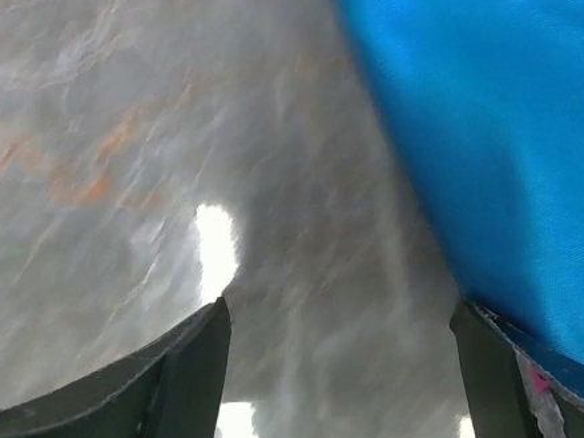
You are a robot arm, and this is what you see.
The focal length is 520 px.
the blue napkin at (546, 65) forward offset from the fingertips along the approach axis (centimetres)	4.4
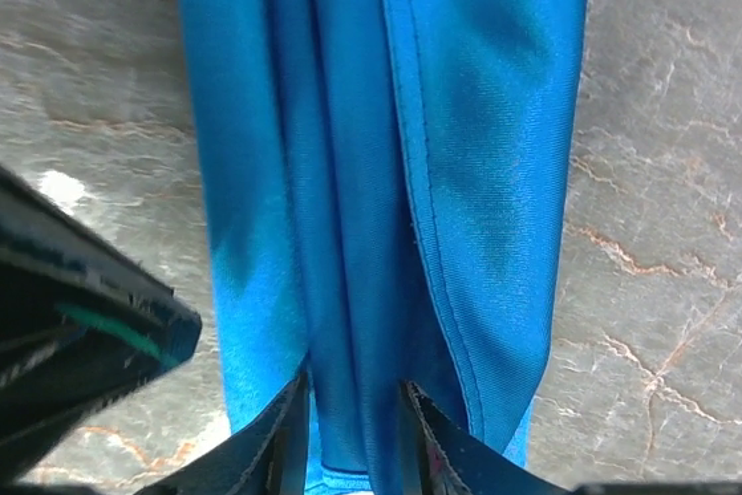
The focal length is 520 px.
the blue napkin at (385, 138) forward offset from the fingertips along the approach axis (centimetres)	3.1
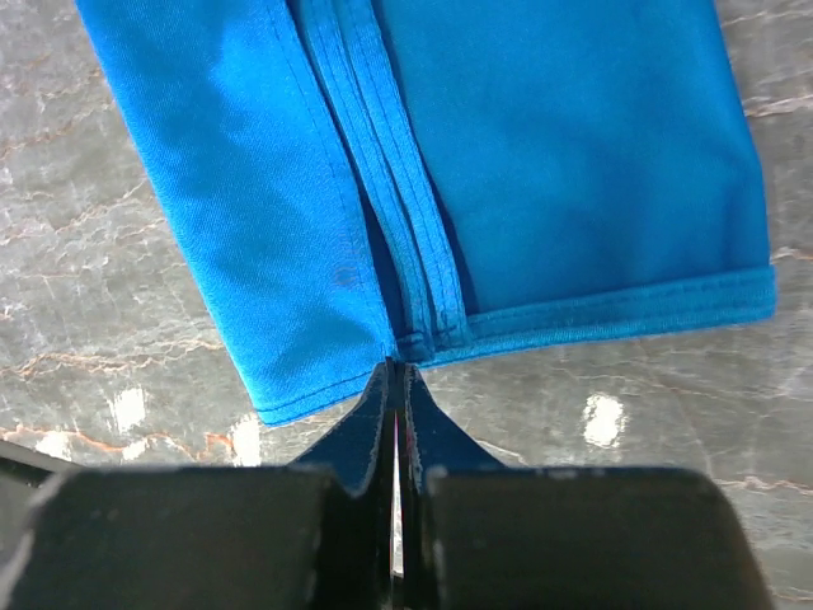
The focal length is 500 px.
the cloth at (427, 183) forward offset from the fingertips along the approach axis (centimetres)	3.7
